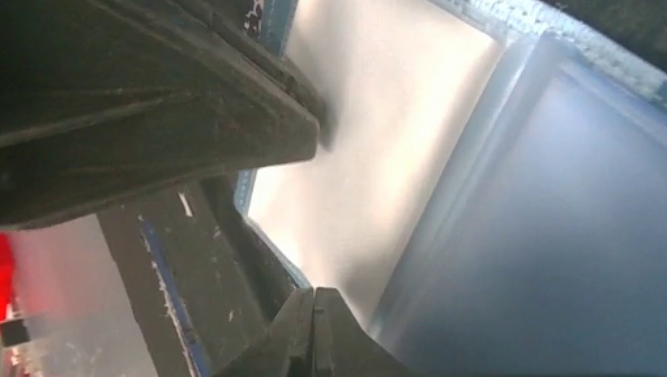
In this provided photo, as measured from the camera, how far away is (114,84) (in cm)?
11.7

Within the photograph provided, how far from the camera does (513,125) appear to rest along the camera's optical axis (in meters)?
0.11

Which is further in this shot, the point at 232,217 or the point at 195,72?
the point at 232,217

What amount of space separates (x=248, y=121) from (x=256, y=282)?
100 millimetres

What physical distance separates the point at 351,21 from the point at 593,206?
0.07 m

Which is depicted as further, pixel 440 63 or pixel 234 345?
pixel 234 345

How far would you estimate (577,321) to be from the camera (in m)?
0.11

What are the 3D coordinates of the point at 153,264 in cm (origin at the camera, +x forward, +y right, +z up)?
(28.3, -9.1, -3.8)

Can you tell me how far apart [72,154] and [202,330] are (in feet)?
0.48

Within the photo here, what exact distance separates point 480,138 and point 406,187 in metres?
0.03

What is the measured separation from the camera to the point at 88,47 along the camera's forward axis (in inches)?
4.35

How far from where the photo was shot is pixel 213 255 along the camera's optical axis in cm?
23.9

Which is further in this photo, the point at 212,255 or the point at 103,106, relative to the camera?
the point at 212,255

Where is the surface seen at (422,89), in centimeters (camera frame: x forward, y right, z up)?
(13.1, 2.0, 2.2)

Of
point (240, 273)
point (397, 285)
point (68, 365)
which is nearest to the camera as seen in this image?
point (397, 285)

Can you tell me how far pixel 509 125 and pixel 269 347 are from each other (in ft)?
0.21

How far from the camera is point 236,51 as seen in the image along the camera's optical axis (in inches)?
5.32

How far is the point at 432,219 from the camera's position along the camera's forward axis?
135 millimetres

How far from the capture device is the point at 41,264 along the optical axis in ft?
1.65

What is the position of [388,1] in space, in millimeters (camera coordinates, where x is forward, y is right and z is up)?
(135, 13, 43)

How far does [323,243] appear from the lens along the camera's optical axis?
0.17 meters

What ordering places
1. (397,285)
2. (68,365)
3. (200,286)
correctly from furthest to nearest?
1. (68,365)
2. (200,286)
3. (397,285)
